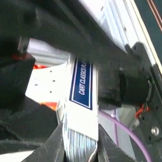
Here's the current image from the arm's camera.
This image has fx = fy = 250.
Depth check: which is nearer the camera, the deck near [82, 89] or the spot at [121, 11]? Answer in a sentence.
Of the two, the deck near [82, 89] and the spot at [121, 11], the one nearest the camera is the deck near [82, 89].
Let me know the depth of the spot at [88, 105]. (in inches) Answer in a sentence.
The z-distance from the camera to the spot at [88, 105] is 4.5 in.
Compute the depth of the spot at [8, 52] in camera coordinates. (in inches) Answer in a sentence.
The spot at [8, 52] lies at roughly 7.5 in from the camera.
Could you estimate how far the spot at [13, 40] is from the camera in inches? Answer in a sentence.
The spot at [13, 40] sits 7.3 in from the camera.
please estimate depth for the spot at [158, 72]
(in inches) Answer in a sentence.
In camera coordinates, the spot at [158, 72] has a depth of 17.6 in.
